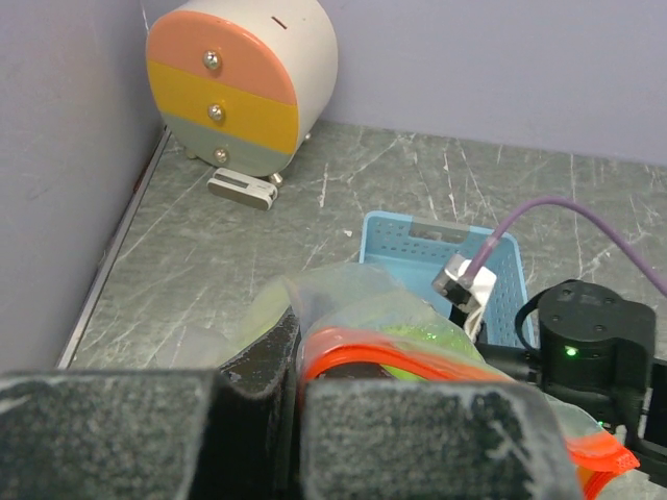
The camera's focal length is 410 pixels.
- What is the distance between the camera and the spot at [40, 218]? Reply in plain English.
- The range from the camera to the spot at [40, 218] is 44.1 cm.
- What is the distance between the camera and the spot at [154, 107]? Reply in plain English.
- The range from the camera to the spot at [154, 107] is 70.7 cm.
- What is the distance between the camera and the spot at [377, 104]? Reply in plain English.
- The range from the camera to the spot at [377, 104] is 75.7 cm.
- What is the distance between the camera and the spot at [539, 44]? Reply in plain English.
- The range from the camera to the spot at [539, 44] is 64.4 cm.
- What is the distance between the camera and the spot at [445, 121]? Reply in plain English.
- The range from the camera to the spot at [445, 121] is 77.7 cm.
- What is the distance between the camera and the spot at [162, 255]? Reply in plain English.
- The range from the camera to the spot at [162, 255] is 57.1 cm.
